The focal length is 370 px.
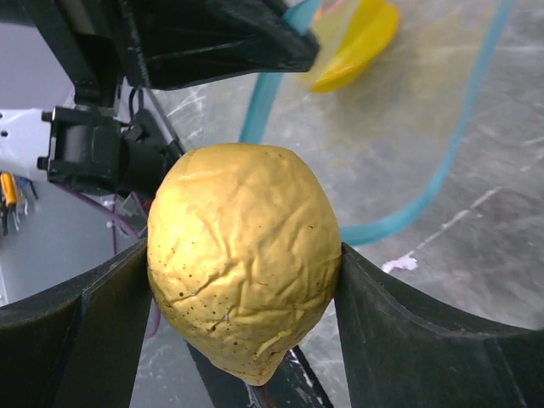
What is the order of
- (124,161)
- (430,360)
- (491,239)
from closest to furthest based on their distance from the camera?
(430,360)
(491,239)
(124,161)

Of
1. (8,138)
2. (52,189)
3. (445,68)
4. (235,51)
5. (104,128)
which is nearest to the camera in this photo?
(235,51)

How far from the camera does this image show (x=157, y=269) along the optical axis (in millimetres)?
113

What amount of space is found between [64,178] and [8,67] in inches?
13.54

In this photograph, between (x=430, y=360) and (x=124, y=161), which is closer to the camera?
(x=430, y=360)

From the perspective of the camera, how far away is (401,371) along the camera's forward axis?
0.253ft

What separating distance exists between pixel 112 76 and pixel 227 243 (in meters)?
0.100

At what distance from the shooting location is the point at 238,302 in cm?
10.6

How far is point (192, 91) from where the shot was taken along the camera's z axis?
1.549 ft

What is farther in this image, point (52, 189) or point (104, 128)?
point (52, 189)

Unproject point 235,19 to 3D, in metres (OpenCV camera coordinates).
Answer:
(-0.015, -0.074, 0.146)

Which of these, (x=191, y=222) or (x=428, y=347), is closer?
(x=428, y=347)

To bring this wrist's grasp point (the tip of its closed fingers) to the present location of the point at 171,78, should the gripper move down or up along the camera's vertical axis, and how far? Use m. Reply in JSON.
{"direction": "up", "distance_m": 0.077}

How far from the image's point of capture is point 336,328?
331 mm

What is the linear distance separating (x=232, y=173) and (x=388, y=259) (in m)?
0.237

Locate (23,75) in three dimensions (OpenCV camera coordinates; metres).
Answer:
(-0.407, -0.211, 0.582)

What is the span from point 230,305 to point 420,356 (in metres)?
0.054

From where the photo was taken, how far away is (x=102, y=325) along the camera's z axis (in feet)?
0.307

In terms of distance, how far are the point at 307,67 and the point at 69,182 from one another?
29.6cm

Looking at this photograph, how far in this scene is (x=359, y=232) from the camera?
1.080ft

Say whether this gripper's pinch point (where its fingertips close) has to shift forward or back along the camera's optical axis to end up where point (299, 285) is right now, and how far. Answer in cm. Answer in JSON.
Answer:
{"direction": "back", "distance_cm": 3.8}

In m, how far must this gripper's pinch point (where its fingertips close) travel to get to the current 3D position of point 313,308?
0.043

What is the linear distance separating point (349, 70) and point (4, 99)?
590 mm

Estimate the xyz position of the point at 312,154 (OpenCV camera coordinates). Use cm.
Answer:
(3.9, -4.9, 36.6)

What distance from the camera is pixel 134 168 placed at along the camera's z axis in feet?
1.396

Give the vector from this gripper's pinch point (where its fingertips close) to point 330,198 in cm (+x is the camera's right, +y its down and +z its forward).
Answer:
(6.6, -2.3, 20.0)

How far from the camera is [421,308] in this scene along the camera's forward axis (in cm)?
8.3
